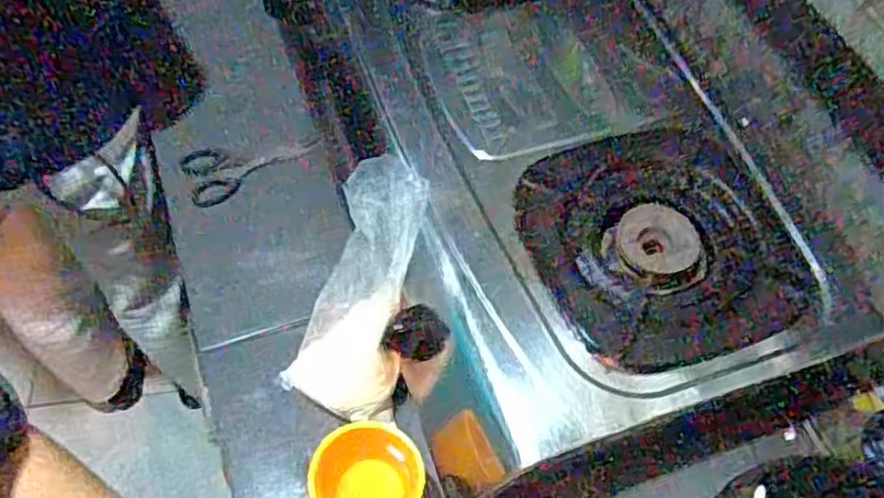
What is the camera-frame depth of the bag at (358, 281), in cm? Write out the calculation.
Edges: (388, 153), (346, 420)
True size parallel to the image plane ≈ 22.0 cm
Size in the image = √((388 - 346)² + (420 - 153)²) = 270 px
Focal length ≈ 720 px
Distance from the camera = focal length × true size / size in the image = 720 × 22.0 / 270 = 58.7 cm
